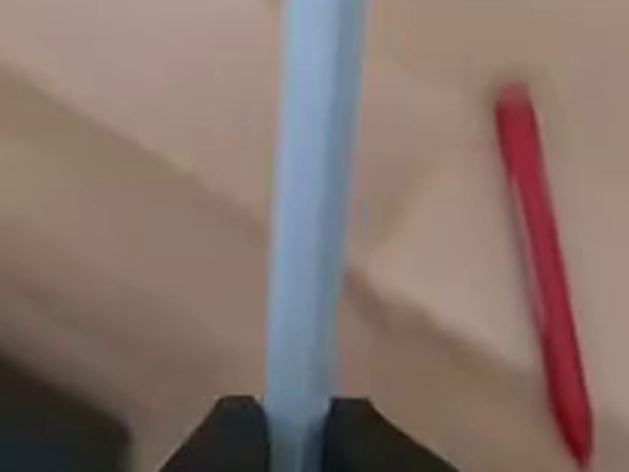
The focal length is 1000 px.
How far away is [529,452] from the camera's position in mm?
238

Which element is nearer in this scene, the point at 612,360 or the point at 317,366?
the point at 317,366

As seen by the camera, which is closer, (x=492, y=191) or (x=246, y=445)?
(x=246, y=445)

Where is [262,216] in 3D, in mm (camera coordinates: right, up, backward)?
(-13, 4, -229)

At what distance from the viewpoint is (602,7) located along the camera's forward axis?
212 millimetres

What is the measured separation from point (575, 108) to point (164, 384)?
4.47 inches

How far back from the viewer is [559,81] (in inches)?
8.53

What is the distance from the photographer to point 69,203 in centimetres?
23.2

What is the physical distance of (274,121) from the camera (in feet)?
0.732

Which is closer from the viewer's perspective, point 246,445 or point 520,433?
point 246,445

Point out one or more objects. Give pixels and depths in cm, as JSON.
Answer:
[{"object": "whitish pencil", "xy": [314, 78], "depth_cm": 9.6}]

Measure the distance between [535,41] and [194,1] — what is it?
73 mm

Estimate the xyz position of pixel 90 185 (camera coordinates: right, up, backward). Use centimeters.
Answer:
(-5.3, 1.2, -23.0)

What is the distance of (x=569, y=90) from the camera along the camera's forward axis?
0.711 ft

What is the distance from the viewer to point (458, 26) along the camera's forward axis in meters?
0.215

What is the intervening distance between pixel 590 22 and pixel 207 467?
158mm

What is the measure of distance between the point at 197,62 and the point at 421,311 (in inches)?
2.98

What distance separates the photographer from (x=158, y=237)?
232 millimetres
